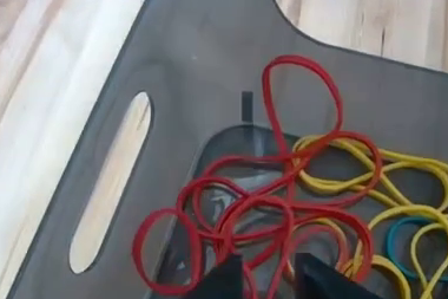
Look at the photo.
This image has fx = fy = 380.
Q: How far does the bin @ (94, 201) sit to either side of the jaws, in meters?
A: Left: 0.075 meters
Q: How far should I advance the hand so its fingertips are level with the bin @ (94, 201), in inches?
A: 2.6 inches
